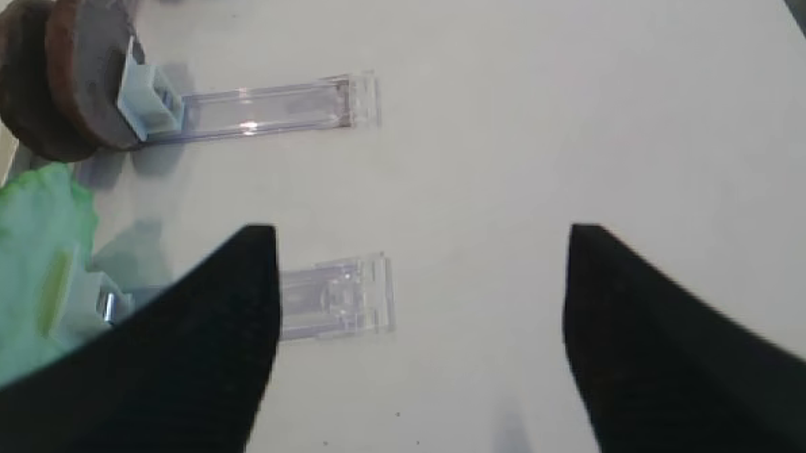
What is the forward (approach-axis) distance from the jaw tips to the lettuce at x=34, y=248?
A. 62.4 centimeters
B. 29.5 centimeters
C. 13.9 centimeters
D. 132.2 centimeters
C
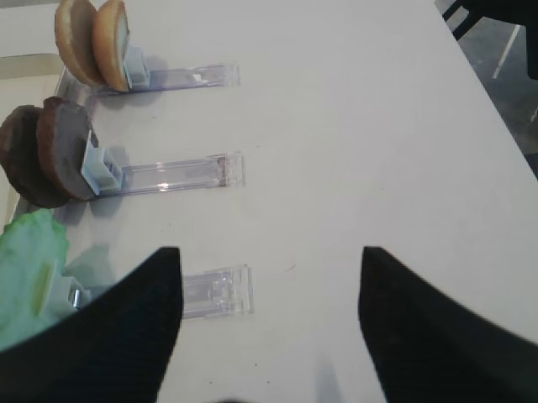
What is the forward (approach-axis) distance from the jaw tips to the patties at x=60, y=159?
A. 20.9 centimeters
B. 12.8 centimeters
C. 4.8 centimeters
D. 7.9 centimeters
A
